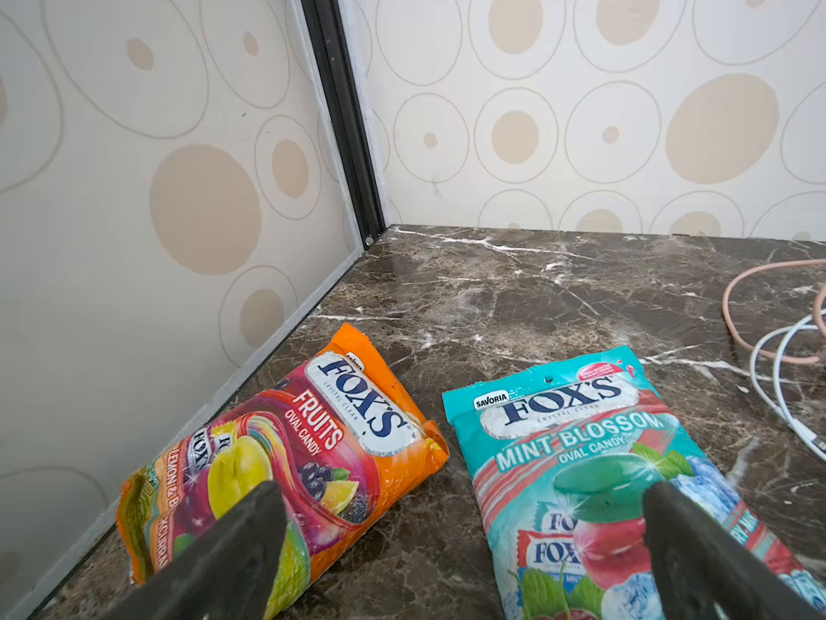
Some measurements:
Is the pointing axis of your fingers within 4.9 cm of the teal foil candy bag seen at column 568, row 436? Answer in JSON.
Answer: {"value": false}
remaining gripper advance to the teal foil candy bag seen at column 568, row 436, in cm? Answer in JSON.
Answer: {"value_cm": 8.3}
